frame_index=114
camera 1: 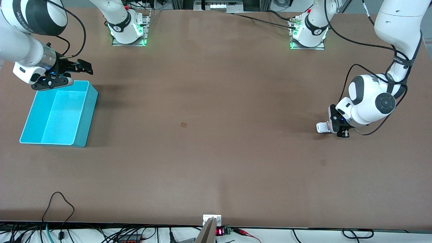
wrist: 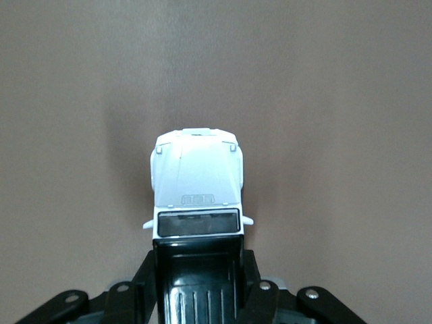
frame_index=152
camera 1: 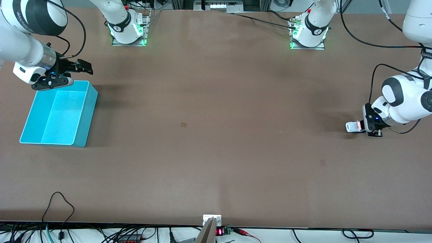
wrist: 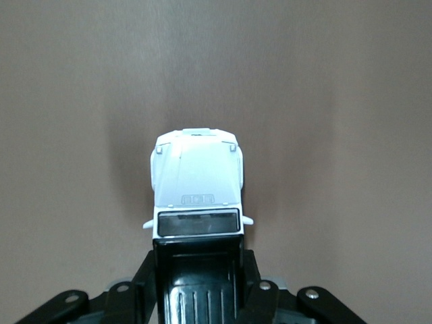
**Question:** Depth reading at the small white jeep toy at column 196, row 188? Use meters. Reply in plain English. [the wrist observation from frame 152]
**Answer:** It's roughly 0.140 m from the lens.

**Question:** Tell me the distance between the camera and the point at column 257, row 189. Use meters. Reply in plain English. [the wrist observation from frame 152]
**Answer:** About 0.172 m.

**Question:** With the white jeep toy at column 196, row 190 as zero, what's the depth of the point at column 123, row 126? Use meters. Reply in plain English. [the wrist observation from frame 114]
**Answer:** 0.022 m.

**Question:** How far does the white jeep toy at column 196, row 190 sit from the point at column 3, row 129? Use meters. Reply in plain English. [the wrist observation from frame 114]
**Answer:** 0.125 m

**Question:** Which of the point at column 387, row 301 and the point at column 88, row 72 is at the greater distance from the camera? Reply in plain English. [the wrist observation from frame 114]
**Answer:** The point at column 387, row 301, I'd say.

